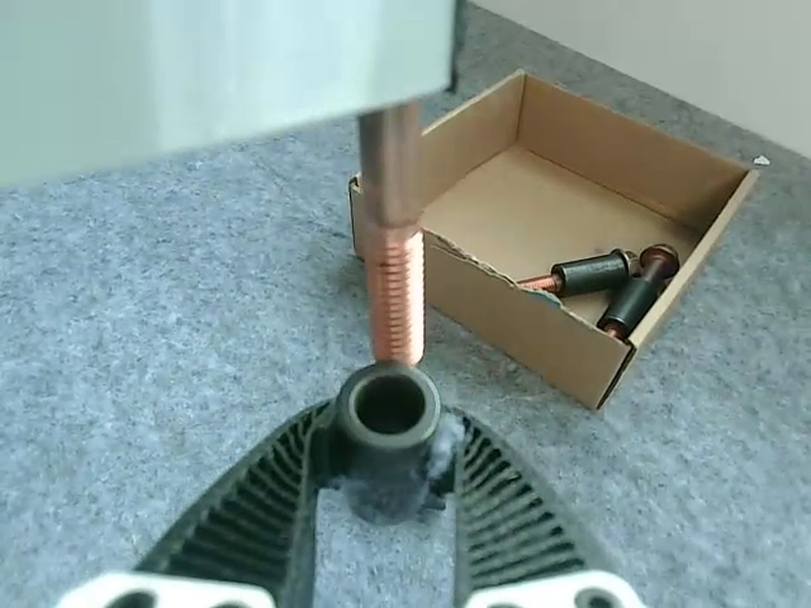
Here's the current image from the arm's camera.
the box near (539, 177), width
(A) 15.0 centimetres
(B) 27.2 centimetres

A

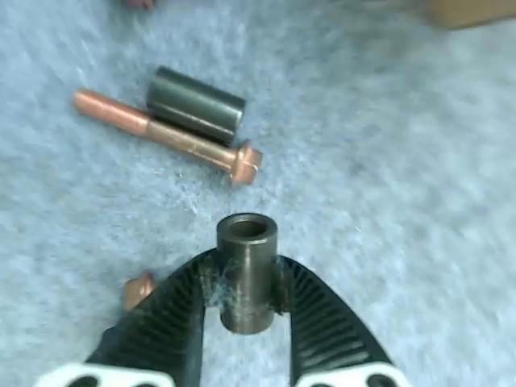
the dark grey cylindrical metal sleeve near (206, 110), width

1.8 centimetres

